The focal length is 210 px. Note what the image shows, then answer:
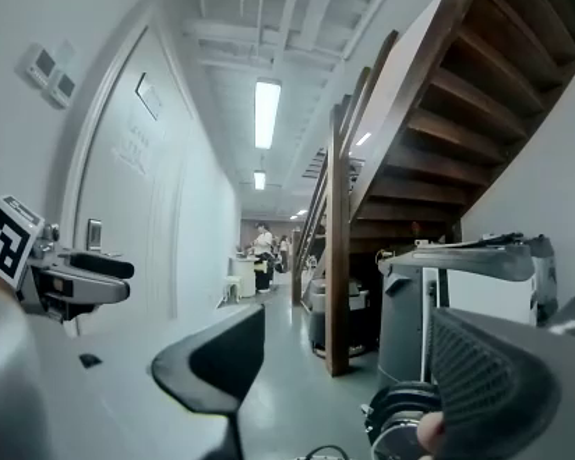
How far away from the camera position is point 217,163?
2821 mm

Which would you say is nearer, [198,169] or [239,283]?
[198,169]

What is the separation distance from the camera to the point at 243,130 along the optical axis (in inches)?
111.32

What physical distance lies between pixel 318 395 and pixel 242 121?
117.33 inches

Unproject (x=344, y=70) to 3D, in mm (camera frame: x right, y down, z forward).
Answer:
(352, -1165, 1242)

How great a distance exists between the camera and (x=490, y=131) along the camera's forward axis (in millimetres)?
963

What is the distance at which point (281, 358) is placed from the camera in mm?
1917

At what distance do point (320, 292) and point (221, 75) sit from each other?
226.8cm

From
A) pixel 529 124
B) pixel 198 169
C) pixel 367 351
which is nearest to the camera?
pixel 529 124

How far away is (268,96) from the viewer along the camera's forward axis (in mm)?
1539

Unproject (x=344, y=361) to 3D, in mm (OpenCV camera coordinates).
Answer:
(405, 1087, 1546)

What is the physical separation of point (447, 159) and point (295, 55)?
149.1 cm

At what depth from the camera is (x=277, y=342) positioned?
7.540 feet

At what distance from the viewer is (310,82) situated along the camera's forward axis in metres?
1.725

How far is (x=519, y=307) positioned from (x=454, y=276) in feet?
0.887

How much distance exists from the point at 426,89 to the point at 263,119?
4.896 ft

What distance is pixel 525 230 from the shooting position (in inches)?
38.75

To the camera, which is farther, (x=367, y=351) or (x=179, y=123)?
(x=367, y=351)

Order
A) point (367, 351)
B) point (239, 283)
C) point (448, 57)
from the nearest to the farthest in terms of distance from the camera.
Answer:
point (448, 57) → point (367, 351) → point (239, 283)

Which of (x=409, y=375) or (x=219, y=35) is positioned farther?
(x=219, y=35)

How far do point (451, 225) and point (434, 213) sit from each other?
31.6 centimetres

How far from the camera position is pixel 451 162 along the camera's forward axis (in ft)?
4.009

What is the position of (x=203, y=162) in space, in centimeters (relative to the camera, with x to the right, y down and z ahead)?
(-93.3, -70.5, 223.5)
